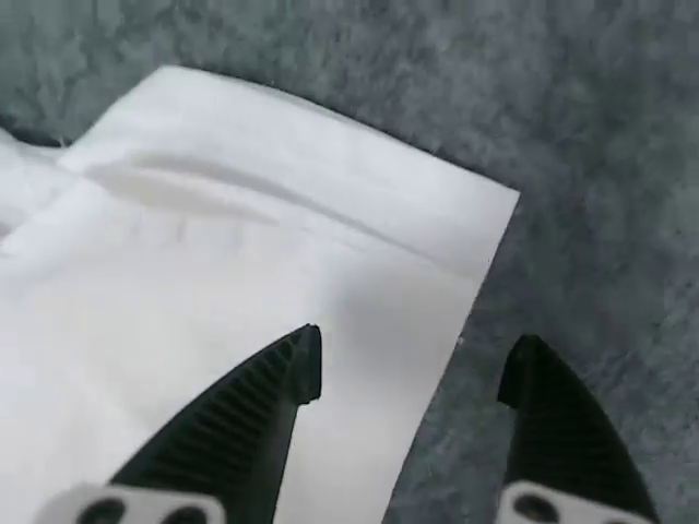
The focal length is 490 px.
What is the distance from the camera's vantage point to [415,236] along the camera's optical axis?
152 millimetres

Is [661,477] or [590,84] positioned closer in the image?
[590,84]

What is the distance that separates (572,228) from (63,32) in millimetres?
156

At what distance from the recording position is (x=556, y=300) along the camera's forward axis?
165 millimetres

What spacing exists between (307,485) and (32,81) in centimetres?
14.4

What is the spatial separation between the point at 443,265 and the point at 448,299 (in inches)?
0.45

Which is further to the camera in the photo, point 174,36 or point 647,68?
point 647,68

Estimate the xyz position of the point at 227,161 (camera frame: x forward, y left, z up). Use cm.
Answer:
(13.8, 3.7, 2.9)

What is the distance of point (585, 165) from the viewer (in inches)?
6.13

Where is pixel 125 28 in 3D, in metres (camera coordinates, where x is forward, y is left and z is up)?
(0.126, 0.060, 0.060)

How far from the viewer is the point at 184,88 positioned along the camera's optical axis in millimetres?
133

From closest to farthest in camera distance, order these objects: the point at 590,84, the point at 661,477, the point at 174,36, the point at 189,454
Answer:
the point at 189,454 → the point at 174,36 → the point at 590,84 → the point at 661,477

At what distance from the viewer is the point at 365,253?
15.1cm

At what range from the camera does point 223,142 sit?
0.449 ft

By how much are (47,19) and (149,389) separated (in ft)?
0.341

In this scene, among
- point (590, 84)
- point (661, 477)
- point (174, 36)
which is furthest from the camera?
point (661, 477)

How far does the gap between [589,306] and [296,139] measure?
0.112m

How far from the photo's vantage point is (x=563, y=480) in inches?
3.11

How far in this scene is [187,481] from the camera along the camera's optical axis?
0.265 ft

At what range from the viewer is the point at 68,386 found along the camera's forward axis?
0.145m

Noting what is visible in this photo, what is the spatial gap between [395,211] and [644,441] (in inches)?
5.21

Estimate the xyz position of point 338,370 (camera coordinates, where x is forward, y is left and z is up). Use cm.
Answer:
(15.8, 0.7, -3.5)

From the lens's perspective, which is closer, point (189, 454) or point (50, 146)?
point (189, 454)
